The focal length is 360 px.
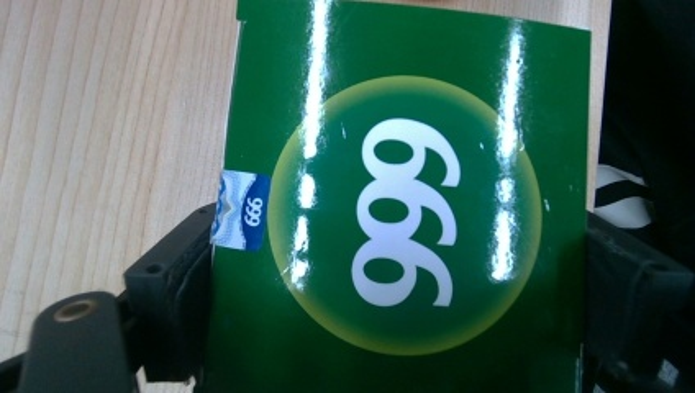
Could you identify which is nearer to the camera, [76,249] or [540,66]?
[540,66]

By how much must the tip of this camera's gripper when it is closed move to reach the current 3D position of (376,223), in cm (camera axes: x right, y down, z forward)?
(-0.5, -0.1, -4.0)

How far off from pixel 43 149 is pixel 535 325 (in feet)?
0.613

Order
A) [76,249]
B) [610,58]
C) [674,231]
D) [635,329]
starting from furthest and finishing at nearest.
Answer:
[674,231]
[610,58]
[76,249]
[635,329]

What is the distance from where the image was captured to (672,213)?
21.1 centimetres

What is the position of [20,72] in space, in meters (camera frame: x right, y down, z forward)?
(-0.138, -0.052, 0.150)

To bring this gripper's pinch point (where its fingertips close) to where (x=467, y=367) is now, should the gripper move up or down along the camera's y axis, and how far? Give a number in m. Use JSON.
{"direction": "down", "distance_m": 0.028}

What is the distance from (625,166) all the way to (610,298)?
19.9cm

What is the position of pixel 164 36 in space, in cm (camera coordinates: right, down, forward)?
(-7.8, -6.8, 15.1)

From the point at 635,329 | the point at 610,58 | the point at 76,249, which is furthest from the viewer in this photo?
the point at 610,58

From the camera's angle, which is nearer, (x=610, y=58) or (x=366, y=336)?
(x=366, y=336)

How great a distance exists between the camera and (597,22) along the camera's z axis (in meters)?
0.152

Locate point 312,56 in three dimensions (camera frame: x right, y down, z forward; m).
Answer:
(-0.007, -0.029, 0.074)

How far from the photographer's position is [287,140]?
73 mm

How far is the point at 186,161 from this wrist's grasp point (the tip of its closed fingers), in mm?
87

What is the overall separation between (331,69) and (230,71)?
3.66 inches

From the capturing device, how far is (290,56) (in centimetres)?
7.4

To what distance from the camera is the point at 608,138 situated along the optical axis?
0.214 m

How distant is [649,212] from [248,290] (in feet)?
0.867

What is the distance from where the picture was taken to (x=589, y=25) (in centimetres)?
15.3

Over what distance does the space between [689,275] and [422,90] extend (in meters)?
0.058

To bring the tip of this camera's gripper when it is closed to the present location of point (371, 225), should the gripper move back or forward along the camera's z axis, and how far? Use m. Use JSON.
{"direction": "back", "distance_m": 0.040}

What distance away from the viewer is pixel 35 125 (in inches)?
5.82

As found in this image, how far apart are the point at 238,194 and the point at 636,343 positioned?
8.0 cm

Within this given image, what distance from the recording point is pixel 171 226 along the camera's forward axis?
0.475ft

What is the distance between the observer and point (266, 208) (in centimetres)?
7.3

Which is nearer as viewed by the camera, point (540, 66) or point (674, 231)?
point (540, 66)
